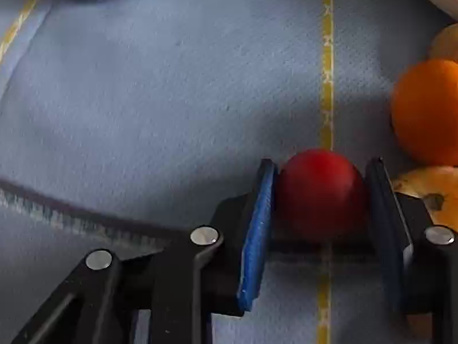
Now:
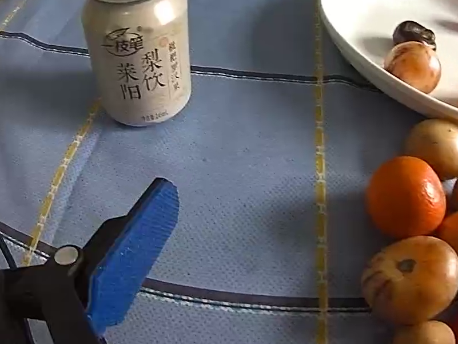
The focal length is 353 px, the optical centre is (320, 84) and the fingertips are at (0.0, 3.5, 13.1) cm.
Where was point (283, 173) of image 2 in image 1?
[281, 66]
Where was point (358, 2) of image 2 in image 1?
out of view
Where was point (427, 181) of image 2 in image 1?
out of view
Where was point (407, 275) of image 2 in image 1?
[435, 214]
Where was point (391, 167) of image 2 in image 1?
[428, 71]
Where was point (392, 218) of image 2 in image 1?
[425, 135]
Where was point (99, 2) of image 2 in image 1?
out of view
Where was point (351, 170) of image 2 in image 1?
[366, 72]
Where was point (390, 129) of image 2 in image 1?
[413, 28]
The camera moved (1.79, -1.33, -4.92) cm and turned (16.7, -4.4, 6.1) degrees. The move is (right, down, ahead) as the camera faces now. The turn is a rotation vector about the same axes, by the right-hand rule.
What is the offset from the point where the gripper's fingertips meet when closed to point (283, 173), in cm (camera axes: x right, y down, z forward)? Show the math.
Match in image 1: (281, 66)
Lens distortion: small
Corrected for the turn = (281, 66) rotated by (-16.7, 4.4, -6.1) degrees = (312, 173)
Disparity in x = 312 - 283 = 29 px
Pixels from centre = 312 - 320 = -8 px
Depth = (focal length * move right - pixels from centre * move ahead) / disparity = (353 * 1.79 - (-8) * (-4.92)) / 29 = (631.87 - 39.36) / 29 = 592.51 / 29 = 20.4 cm
Right of the camera ~ -2.2 cm
Down from the camera ~ 5.3 cm
From the fingertips = (right, down, depth) - fingertips = (-2.2, 5.3, 20.4) - (0.0, 3.5, 13.1) = (-2.2, 1.8, 7.3) cm
Between the fingers? no
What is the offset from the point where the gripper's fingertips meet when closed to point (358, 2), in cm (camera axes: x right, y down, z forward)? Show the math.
Match in image 1: out of view, so can't triangulate
Estimated depth ~ 35.2 cm
Right of the camera = (x - centre x) * depth / focal length = (358 - 320) * 35.2 / 353 = 3.8 cm
Down from the camera = (y - centre y) * depth / focal length = (2 - 84) * 35.2 / 353 = -8.2 cm
From the fingertips = (right, down, depth) - fingertips = (3.8, -8.2, 35.2) - (0.0, 3.5, 13.1) = (3.8, -11.7, 22.1) cm
Between the fingers? no
